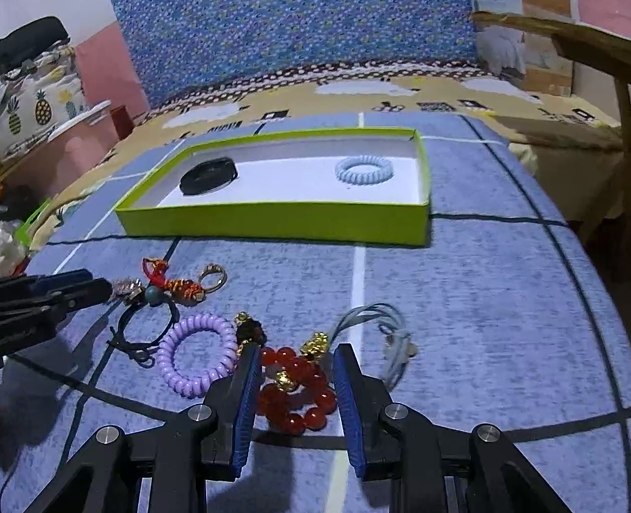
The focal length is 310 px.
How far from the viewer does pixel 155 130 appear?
3.107ft

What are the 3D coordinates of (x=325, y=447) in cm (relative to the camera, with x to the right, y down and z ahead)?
(0.5, 8.3, 11.6)

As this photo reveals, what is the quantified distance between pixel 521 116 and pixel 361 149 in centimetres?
62.8

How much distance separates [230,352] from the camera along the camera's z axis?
0.509ft

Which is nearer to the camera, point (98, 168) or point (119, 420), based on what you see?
point (119, 420)

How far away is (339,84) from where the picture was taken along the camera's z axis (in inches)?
38.98

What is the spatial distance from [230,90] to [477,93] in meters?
1.004

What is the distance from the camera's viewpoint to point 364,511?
0.091 meters

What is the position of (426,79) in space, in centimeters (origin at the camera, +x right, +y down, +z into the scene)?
(43.1, -68.1, 99.4)

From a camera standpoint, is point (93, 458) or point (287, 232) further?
point (287, 232)

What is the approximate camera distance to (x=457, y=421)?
0.378ft

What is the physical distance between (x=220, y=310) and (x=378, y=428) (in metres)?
0.139

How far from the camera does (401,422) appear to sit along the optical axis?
71 millimetres

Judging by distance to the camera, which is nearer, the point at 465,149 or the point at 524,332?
the point at 524,332

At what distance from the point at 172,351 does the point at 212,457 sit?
0.395 ft

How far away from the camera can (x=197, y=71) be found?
1.255 meters

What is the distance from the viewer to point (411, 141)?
29.8cm
